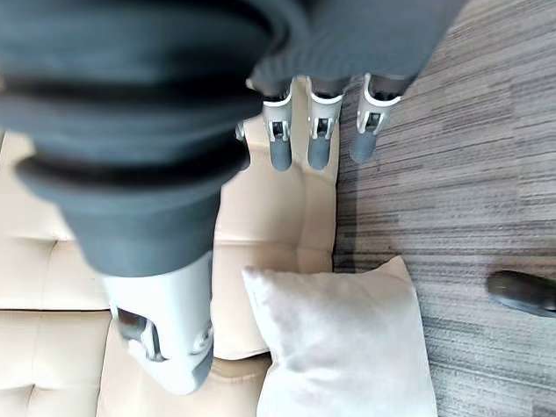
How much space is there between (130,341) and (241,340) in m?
0.47

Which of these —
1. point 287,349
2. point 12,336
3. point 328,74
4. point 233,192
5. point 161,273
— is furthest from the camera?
point 12,336

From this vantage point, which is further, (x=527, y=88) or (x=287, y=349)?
(x=527, y=88)

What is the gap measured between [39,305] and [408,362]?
3.121 feet

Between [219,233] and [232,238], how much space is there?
0.107 feet

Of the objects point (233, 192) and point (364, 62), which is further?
point (233, 192)

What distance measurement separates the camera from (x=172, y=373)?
8.2cm

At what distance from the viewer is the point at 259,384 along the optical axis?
47.5 centimetres

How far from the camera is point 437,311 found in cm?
63.4

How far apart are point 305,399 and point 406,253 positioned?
436mm

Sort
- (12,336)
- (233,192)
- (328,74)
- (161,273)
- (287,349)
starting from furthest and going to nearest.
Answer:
(12,336) → (233,192) → (287,349) → (328,74) → (161,273)

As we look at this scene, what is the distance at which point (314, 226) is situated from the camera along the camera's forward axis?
2.152 ft

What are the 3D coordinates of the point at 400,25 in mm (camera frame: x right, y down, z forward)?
(30, -45, 73)

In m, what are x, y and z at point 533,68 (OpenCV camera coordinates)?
(0.536, -0.293, 0.618)

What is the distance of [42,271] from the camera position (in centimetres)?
76.3

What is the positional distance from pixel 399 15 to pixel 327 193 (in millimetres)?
656

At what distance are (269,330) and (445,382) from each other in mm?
442

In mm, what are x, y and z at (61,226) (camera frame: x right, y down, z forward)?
(-647, 55, 800)

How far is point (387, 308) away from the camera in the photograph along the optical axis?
20.88 inches

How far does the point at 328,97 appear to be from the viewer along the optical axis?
0.13 meters

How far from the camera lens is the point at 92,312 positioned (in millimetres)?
800

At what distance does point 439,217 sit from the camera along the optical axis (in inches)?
26.50
